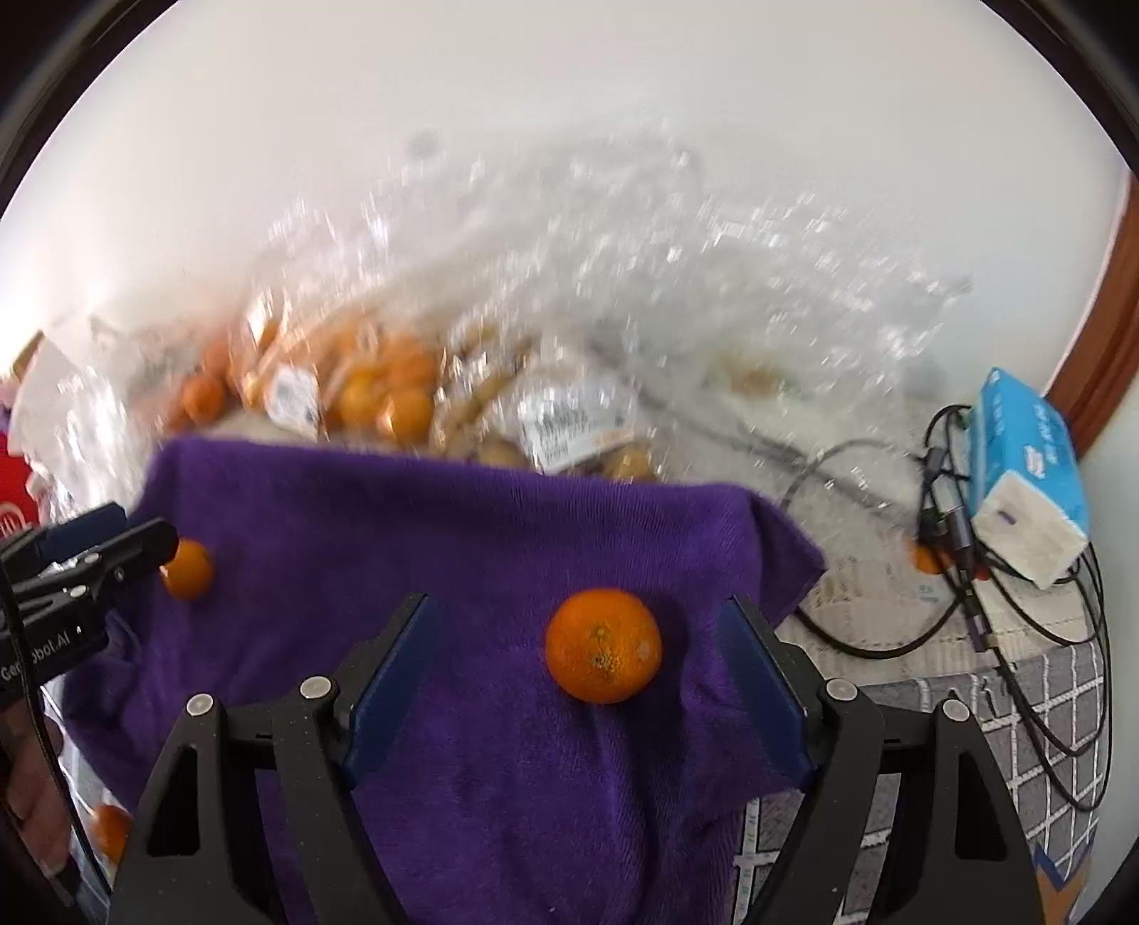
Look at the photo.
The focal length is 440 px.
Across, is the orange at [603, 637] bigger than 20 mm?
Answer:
yes
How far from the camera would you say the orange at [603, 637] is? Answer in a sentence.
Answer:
Measured from the camera, the orange at [603, 637] is 5.3 in away.
